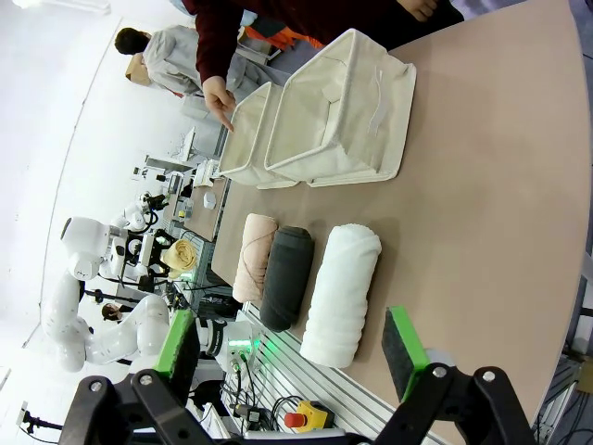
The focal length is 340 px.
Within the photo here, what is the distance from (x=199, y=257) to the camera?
2.099m

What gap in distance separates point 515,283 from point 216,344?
974 millimetres

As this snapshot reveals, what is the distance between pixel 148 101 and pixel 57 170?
1.747 metres

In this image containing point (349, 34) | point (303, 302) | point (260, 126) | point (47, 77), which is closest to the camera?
point (349, 34)

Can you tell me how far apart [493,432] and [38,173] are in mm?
5545

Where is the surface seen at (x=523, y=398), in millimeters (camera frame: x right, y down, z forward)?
(234, 175, 262)

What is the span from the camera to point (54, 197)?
4073 mm

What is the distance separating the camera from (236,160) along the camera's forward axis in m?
0.976

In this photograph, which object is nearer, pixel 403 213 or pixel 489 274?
pixel 489 274

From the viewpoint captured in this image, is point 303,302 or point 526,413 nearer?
point 526,413

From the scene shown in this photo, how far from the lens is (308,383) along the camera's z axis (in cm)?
81.5

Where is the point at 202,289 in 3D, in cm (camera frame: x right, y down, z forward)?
(-61.9, 38.7, 210.1)

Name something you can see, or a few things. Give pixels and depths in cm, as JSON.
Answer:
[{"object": "white towel", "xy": [340, 291], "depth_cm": 47.0}]

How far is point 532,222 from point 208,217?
6.717ft

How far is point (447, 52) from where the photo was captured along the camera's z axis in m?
0.460

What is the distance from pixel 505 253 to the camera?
1.083ft

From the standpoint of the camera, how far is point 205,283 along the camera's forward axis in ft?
6.934

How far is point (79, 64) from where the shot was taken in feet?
12.790
